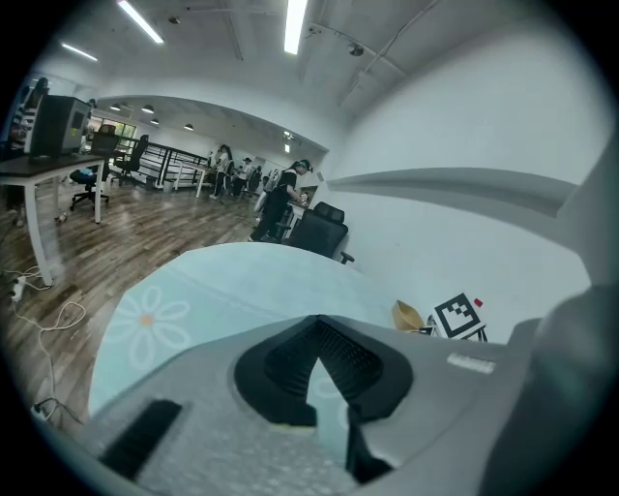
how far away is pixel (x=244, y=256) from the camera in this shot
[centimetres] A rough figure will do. 45 cm.
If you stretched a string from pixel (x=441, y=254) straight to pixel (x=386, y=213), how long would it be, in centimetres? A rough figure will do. 63 cm.
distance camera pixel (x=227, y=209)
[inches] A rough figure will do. 125 in.
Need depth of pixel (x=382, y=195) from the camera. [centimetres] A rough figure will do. 128 cm.
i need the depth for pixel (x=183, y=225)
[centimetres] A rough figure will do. 169 cm.
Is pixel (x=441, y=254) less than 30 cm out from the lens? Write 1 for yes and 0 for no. 0
